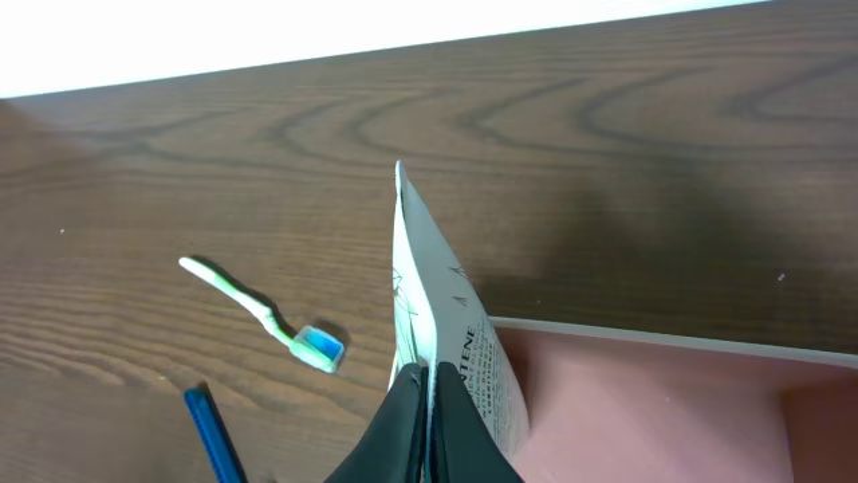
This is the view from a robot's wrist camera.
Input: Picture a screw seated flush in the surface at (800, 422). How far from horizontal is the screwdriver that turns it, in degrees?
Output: 4
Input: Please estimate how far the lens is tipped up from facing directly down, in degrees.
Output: 29
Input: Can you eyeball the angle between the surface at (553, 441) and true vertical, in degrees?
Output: 89
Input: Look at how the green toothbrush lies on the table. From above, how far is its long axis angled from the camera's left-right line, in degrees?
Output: 28
